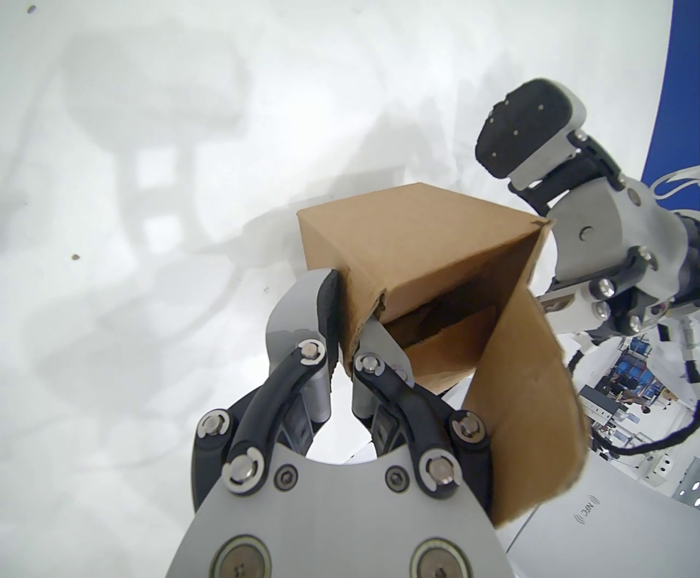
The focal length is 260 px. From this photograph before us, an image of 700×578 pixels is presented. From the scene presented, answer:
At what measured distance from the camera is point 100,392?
0.140 m

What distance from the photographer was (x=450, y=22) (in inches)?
5.96

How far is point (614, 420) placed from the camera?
5.150m

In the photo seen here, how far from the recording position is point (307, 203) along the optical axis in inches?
6.17

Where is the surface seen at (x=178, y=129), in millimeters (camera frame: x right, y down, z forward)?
(-72, -74, 112)

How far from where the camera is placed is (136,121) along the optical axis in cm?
10.4

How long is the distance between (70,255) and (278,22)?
0.468 ft

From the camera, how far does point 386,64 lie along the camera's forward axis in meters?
0.145

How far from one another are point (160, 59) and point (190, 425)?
0.207 m

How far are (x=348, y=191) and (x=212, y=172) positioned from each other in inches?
3.13

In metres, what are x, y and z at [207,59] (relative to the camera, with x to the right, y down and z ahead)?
(-0.058, -0.102, 0.106)

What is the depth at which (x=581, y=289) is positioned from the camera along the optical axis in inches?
4.80

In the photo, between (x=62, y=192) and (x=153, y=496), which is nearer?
(x=62, y=192)

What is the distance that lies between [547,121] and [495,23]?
0.350 feet

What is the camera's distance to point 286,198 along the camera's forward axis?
149mm

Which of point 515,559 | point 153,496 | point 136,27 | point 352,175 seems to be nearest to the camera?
point 136,27

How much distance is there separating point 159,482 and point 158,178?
214mm

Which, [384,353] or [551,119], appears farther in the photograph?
[551,119]

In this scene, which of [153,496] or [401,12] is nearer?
[401,12]

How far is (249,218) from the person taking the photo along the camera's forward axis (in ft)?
0.471

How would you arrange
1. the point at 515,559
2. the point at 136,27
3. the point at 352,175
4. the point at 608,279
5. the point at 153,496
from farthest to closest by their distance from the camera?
the point at 515,559, the point at 153,496, the point at 352,175, the point at 608,279, the point at 136,27

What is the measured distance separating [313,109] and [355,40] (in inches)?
1.68

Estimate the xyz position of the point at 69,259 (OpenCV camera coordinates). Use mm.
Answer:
(-122, -16, 110)
